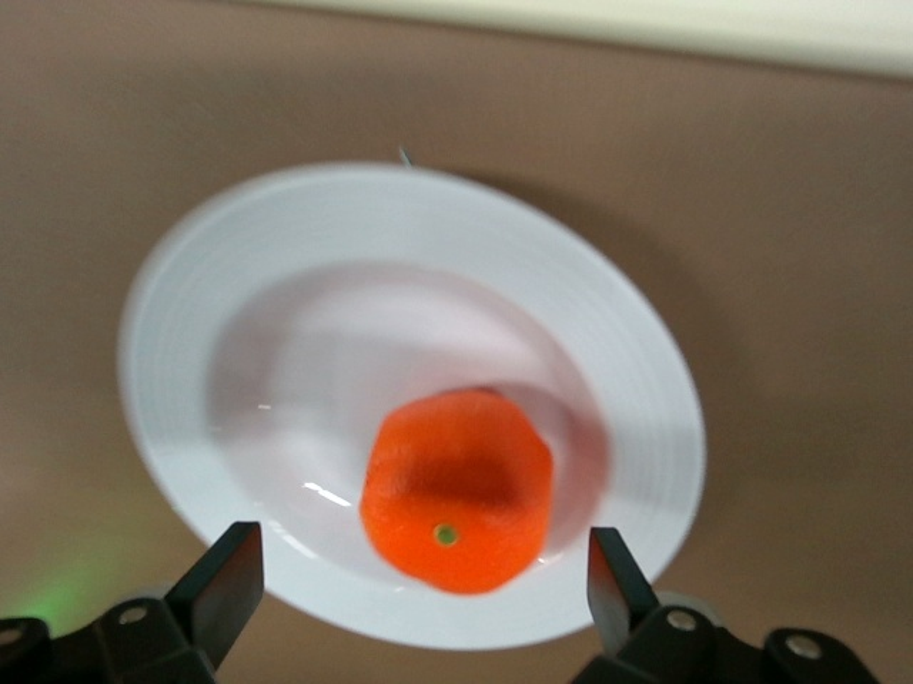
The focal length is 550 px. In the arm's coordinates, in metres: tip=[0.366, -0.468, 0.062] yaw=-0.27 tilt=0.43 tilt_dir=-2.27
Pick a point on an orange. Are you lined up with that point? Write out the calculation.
Orange: at (454, 509)
Going straight down, the gripper lands at: (439, 514)
Gap right in the picture ≈ 0.005 m
Gap up in the picture ≈ 0.002 m
Picture right, in the arm's axes = (cos(yaw), sin(yaw)) = (cos(-0.27), sin(-0.27)) = (0.964, -0.267)
Picture up, in the arm's axes = (-sin(yaw), cos(yaw)) = (0.267, 0.964)
Move = gap right · picture right + gap up · picture up = 0.005 · (0.964, -0.267) + 0.002 · (0.267, 0.964) = (0.005, 0.001) m
Target = tip + move = (0.366, -0.468) + (0.005, 0.001) = (0.371, -0.467) m
Distance to move = √(0.005² + 0.001²) = 0.005 m
Lined up (within 0.02 m)? 0.005 < 0.02, so yes
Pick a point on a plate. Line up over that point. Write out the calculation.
Plate: at (328, 295)
Going straight down, the gripper lands at: (439, 514)
Gap right in the picture ≈ -0.046 m
Gap up in the picture ≈ 0.059 m
Picture right, in the arm's axes = (cos(yaw), sin(yaw)) = (cos(-0.27), sin(-0.27)) = (0.964, -0.267)
Picture up, in the arm's axes = (-sin(yaw), cos(yaw)) = (0.267, 0.964)
Move = gap right · picture right + gap up · picture up = -0.046 · (0.964, -0.267) + 0.059 · (0.267, 0.964) = (-0.029, 0.069) m
Target = tip + move = (0.366, -0.468) + (-0.029, 0.069) = (0.337, -0.399) m
Distance to move = √((-0.029)² + 0.069²) = 0.075 m
Lined up already (within 0.02 m)? 0.075 ≥ 0.02, so no
